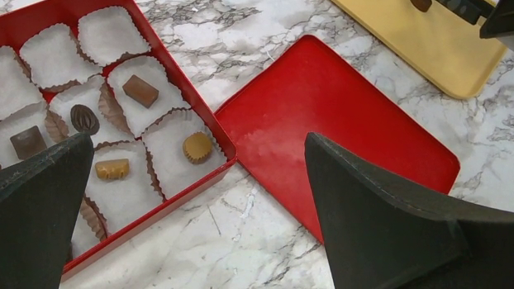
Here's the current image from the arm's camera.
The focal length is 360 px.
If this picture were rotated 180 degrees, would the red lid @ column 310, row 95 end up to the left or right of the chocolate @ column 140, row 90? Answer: Left
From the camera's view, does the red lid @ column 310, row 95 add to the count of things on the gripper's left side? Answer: No
